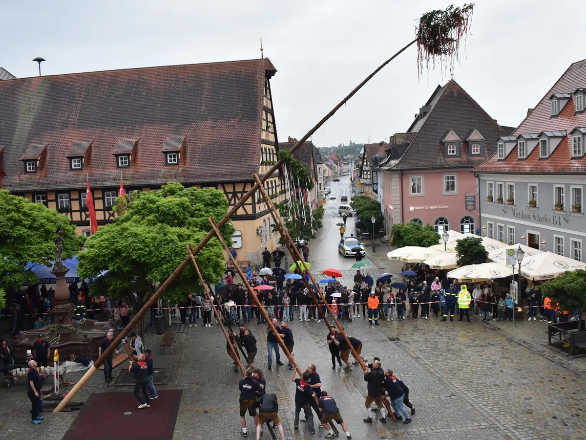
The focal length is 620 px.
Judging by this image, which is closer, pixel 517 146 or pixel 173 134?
pixel 517 146

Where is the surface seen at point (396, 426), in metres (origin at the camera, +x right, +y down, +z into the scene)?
(2.26, 4.48, 13.35)

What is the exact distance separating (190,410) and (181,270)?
11.7 ft

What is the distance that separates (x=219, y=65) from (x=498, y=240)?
74.1 ft

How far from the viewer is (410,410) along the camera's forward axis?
13936 millimetres

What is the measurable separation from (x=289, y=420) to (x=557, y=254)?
686 inches

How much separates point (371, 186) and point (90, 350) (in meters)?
55.6

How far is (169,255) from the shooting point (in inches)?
723

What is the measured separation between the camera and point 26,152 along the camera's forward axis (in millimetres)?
41564

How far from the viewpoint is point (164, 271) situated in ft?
59.2

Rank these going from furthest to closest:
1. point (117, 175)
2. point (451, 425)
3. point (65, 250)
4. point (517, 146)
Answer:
1. point (117, 175)
2. point (517, 146)
3. point (65, 250)
4. point (451, 425)

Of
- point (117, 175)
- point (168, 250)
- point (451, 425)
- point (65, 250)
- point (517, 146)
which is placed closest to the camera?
point (451, 425)

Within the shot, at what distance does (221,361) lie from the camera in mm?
18902

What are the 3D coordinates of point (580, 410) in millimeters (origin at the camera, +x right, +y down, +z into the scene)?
(6382, 4225, 13484)

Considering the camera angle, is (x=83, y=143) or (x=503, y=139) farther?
(x=83, y=143)

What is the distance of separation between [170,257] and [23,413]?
5629mm

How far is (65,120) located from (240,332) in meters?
31.3

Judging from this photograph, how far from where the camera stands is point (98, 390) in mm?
16633

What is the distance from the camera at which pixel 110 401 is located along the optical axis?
15650 mm

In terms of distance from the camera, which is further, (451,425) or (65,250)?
(65,250)

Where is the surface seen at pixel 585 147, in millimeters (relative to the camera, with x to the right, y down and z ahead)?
(12537, -3112, 26037)

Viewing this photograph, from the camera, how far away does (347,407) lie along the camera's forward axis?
578 inches

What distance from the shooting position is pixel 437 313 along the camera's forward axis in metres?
24.2
